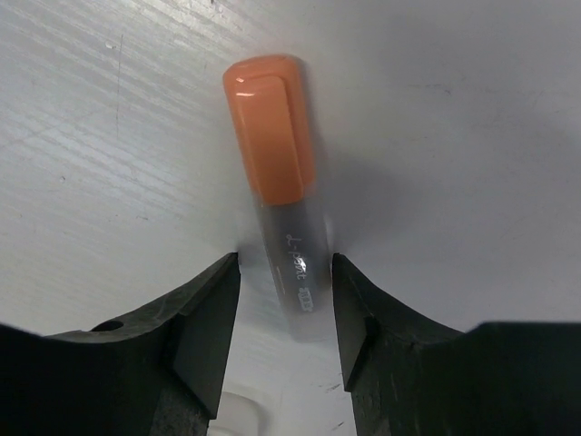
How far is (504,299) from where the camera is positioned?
6.34 inches

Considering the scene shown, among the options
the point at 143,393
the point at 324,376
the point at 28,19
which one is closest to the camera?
the point at 143,393

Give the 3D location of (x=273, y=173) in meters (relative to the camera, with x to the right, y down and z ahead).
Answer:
(-0.008, -0.013, 0.114)

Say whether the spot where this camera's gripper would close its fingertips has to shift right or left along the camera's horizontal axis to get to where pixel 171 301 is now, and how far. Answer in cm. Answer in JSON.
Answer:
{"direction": "left", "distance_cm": 2.7}

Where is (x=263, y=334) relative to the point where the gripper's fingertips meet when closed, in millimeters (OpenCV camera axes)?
(-11, 38, 22)

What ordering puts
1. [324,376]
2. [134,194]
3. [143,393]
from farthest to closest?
1. [324,376]
2. [134,194]
3. [143,393]

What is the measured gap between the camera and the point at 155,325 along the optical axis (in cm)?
7.3

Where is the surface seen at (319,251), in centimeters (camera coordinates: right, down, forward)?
(0.8, 1.4, 13.8)

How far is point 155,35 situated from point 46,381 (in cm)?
10.0

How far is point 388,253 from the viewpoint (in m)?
0.15

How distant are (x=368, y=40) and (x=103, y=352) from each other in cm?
10.6

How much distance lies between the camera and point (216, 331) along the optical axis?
108 millimetres

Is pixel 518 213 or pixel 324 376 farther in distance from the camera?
pixel 324 376

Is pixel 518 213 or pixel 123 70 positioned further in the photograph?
pixel 518 213

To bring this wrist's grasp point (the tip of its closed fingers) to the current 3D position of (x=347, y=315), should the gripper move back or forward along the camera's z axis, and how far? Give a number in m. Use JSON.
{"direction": "back", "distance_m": 0.046}

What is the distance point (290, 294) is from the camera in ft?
0.48

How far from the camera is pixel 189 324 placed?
82mm

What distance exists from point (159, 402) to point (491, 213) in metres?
0.13

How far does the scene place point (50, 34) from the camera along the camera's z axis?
10.7cm

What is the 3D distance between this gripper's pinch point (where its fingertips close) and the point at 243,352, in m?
0.06

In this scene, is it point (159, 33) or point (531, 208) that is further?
point (531, 208)

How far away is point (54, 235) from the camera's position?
0.14 meters

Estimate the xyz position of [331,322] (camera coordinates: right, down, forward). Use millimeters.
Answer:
(15, 49, 163)

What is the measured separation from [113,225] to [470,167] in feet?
0.45

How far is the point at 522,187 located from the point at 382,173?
54 mm

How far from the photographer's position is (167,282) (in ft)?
0.51

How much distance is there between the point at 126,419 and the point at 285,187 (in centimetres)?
7.6
